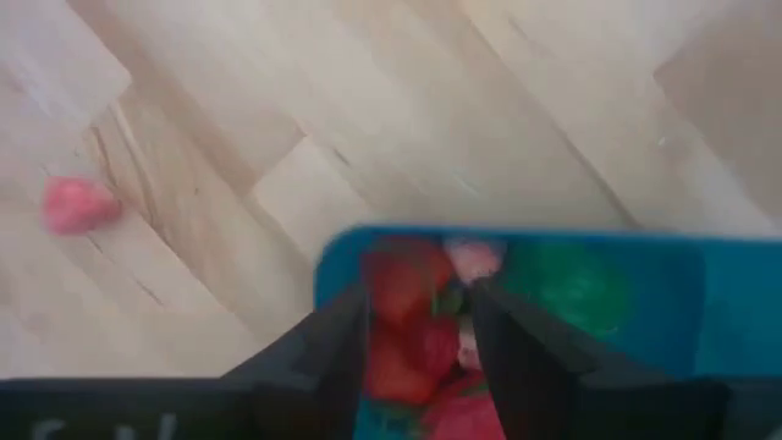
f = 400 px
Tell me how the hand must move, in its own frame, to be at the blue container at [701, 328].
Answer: right by 140 mm; down by 59 mm; forward by 62 mm
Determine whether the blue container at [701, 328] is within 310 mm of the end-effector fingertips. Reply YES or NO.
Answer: YES
